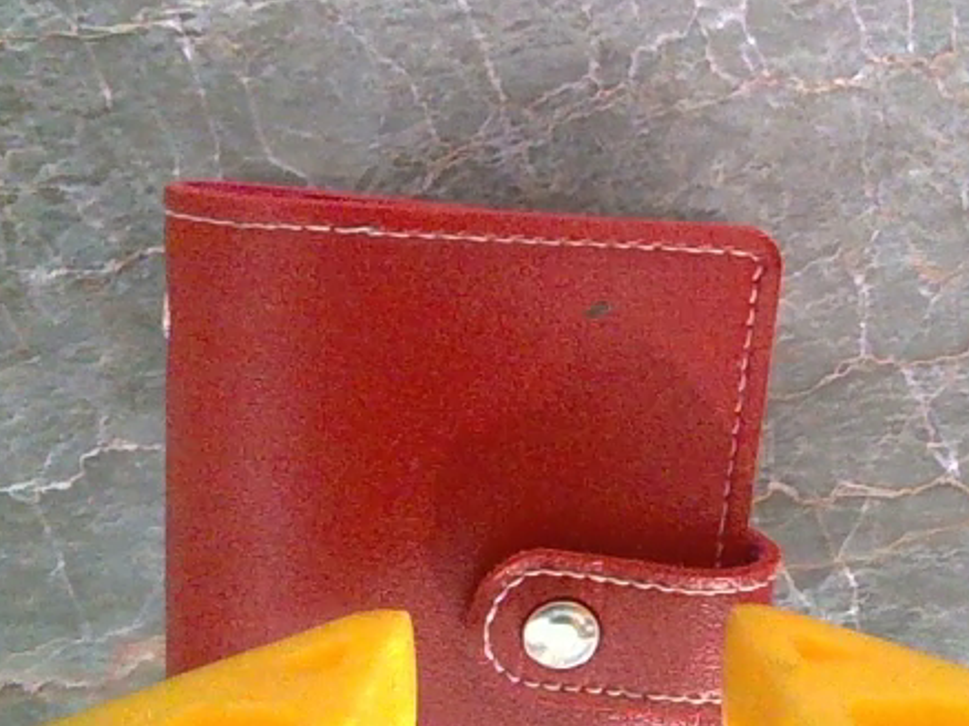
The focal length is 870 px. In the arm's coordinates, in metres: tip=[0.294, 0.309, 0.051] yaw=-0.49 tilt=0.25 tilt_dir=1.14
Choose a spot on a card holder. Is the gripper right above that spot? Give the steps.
Card holder: pixel (445, 439)
Spot straight below the gripper: (568, 594)
Offset right in the image ≈ -0.014 m
Offset up in the image ≈ 0.018 m
Image right, in the arm's axes = (cos(yaw), sin(yaw)) = (cos(-0.49), sin(-0.49)) = (0.882, -0.471)
Image up, in the arm's axes = (-sin(yaw), cos(yaw)) = (0.471, 0.882)
Move = offset right × image right + offset up × image up = -0.014 × (0.882, -0.471) + 0.018 × (0.471, 0.882) = (-0.004, 0.022) m
Goal = tip + move = (0.294, 0.309) + (-0.004, 0.022) = (0.290, 0.331) m
Distance to move = √((-0.004)² + 0.022²) = 0.022 m
Lined up (within 0.02 m)? 0.022 ≥ 0.02, so no
